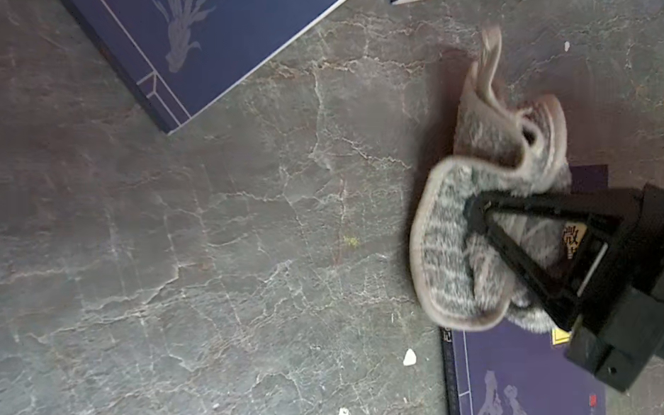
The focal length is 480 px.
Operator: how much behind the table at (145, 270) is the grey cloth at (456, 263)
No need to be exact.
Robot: about 0.07 m
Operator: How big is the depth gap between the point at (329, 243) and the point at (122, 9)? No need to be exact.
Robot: about 0.05 m
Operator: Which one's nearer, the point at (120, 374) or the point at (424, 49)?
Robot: the point at (120, 374)
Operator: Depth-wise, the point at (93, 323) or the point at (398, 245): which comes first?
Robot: the point at (93, 323)
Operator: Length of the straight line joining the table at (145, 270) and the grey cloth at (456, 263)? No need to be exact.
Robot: about 0.16 m
